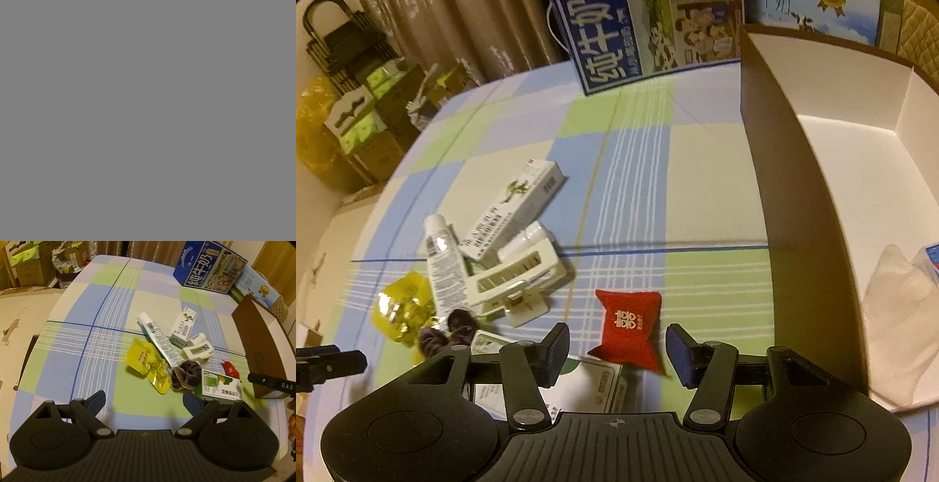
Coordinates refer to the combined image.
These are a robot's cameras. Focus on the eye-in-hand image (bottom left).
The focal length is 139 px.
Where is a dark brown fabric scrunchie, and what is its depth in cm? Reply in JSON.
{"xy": [187, 378], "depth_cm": 23.0}
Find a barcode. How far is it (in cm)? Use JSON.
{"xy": [151, 327], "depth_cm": 28.7}
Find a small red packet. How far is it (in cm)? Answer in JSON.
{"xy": [230, 370], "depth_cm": 28.6}
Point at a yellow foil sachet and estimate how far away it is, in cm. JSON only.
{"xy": [148, 364], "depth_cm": 24.5}
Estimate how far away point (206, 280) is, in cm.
44.8
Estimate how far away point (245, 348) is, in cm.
36.8
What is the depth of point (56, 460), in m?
0.035
